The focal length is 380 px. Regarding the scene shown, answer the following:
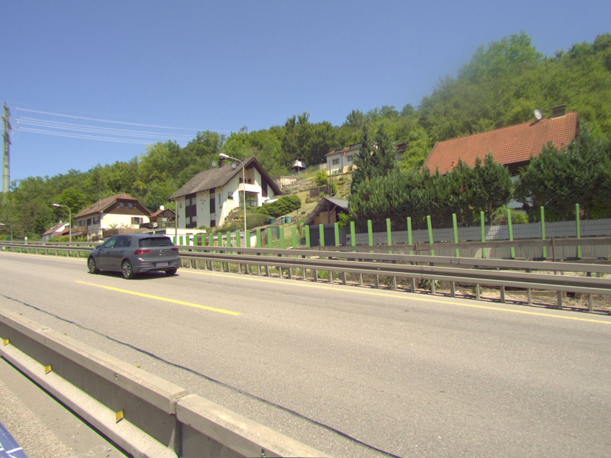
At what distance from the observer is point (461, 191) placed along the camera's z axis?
17.6 meters

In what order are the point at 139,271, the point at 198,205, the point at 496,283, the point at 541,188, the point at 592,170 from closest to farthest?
the point at 496,283 < the point at 139,271 < the point at 592,170 < the point at 541,188 < the point at 198,205

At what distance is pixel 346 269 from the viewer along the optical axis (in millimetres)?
10624

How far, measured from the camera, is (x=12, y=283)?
11477 mm

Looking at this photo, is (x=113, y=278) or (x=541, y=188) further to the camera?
(x=541, y=188)

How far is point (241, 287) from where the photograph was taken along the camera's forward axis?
1031 centimetres

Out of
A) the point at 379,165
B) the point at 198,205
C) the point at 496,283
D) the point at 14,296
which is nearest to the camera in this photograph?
the point at 496,283

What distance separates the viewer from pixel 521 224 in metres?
17.4

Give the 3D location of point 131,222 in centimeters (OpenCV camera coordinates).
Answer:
(-3215, -122, 6871)

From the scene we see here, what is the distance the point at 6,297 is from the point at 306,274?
7.88m

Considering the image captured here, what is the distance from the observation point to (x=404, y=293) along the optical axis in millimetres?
9546

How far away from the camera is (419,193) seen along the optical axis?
18.7 metres

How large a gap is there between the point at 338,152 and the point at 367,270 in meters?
69.9

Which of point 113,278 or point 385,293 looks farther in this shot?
point 113,278

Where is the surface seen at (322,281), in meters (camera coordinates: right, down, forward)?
(0.49, 1.56, 11.60)

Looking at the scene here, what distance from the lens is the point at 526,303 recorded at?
8.19 m

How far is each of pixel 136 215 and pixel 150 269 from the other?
211 feet

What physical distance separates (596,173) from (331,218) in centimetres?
1841

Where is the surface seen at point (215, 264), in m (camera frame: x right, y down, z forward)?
(-3.81, 1.46, 15.94)

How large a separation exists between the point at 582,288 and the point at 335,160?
6984cm

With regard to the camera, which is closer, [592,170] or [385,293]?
[385,293]

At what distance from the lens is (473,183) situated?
56.9ft

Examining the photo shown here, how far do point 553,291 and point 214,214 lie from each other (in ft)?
161
